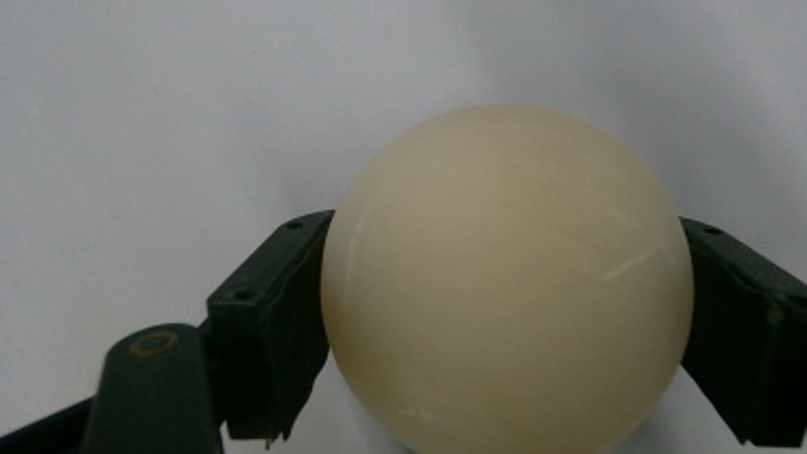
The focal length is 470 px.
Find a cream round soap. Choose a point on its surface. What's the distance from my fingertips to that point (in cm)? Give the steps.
Where the fingertips would meet: pixel (485, 232), depth: about 11.2 cm
Cream round soap: pixel (508, 290), depth: about 7.0 cm
Forward = object depth - fingertip depth = 7.0 - 11.2 = -4.2 cm
Right of the fingertips: about 0.0 cm
Down from the fingertips: about 0.6 cm
Distance = sqrt(forward^2 + right^2 + down^2) = sqrt((-4.2)^2 + 0.0^2 + 0.6^2) = 4.2 cm
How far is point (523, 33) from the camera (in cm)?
11.2
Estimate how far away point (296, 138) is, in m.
0.11
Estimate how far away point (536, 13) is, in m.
0.11
